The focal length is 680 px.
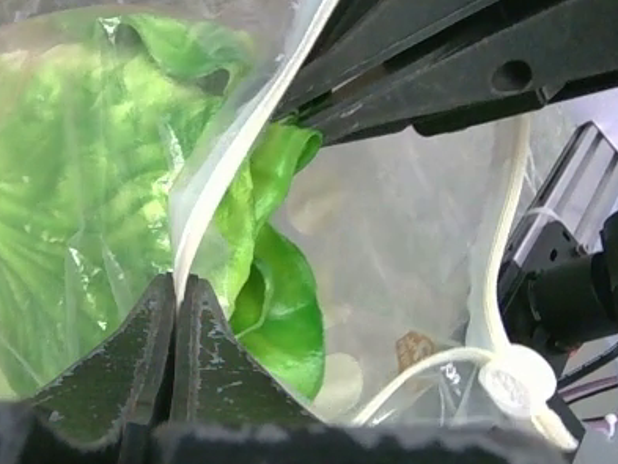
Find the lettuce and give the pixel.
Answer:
(52, 176)

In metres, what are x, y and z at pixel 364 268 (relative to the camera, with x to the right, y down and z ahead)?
(0.037, 0.025, 0.489)

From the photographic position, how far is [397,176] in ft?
1.804

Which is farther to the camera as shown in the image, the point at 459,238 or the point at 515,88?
the point at 459,238

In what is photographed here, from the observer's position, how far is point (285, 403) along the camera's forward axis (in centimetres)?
8.2

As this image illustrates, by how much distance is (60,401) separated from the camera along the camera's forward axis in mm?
77

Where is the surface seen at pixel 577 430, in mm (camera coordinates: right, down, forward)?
(201, 150, 550)

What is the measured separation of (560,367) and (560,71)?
43.4 cm

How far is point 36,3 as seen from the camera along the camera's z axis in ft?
1.314

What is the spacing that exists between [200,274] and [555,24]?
102 millimetres

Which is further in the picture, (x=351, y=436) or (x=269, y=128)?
(x=269, y=128)

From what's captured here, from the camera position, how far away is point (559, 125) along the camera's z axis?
0.746 metres

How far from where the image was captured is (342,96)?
0.182 m

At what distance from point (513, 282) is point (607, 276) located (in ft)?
0.241

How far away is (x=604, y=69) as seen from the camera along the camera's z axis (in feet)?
0.559

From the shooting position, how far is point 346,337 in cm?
45.6

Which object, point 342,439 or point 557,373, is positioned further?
point 557,373

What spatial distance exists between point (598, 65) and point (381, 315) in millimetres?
327
